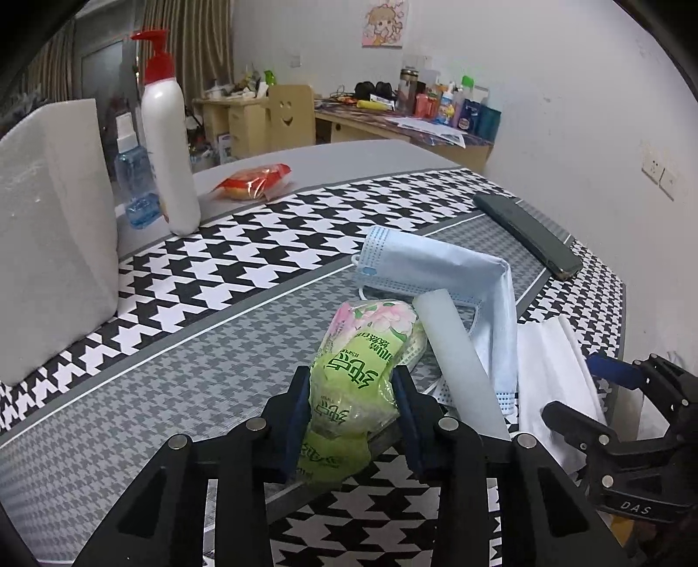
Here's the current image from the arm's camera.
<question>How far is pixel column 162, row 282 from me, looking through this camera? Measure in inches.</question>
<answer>6.6 inches</answer>
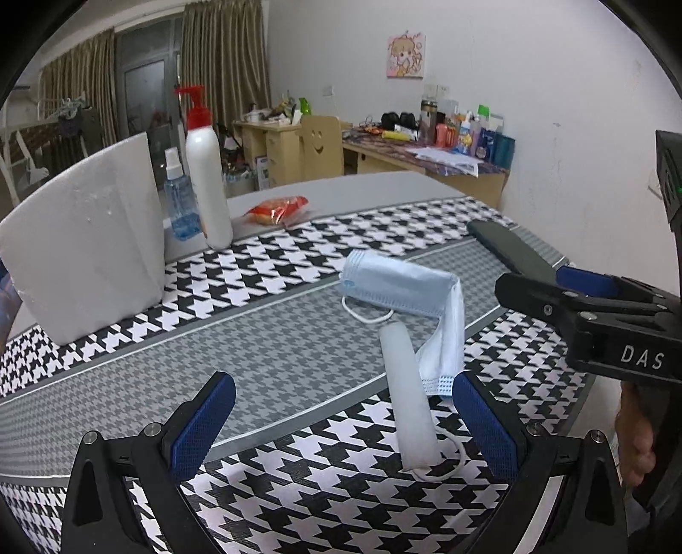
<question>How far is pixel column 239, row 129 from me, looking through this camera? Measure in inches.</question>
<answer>95.2 inches</answer>
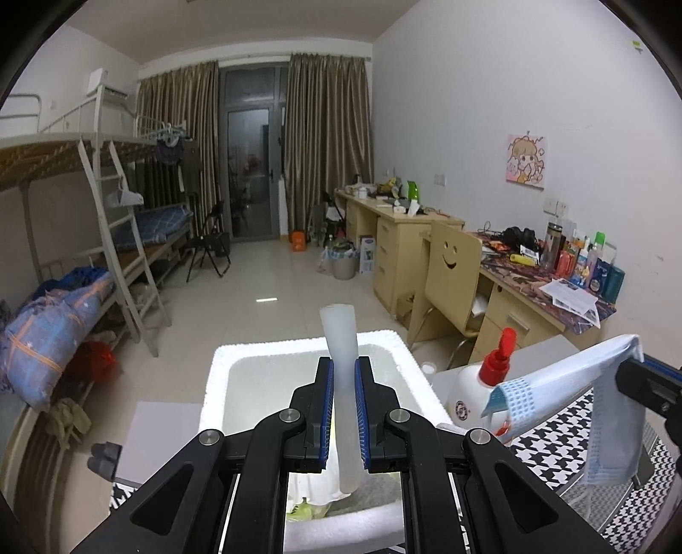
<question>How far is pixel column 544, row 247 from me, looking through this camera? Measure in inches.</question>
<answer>36.5 inches</answer>
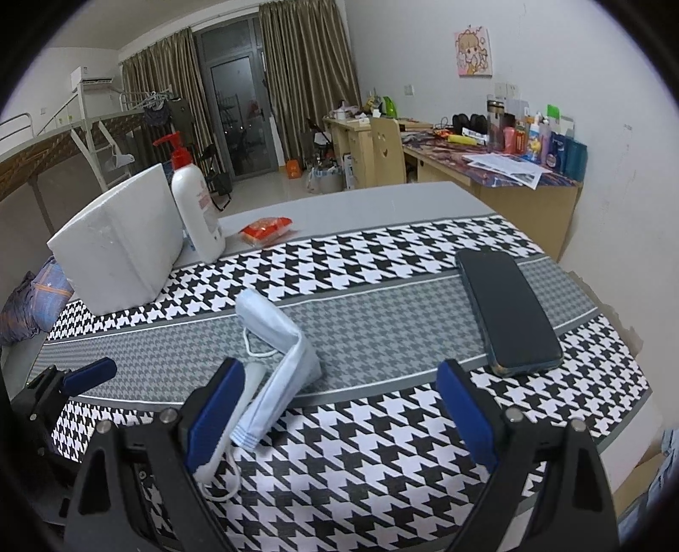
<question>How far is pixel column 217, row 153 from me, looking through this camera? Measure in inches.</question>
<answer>120.8 inches</answer>
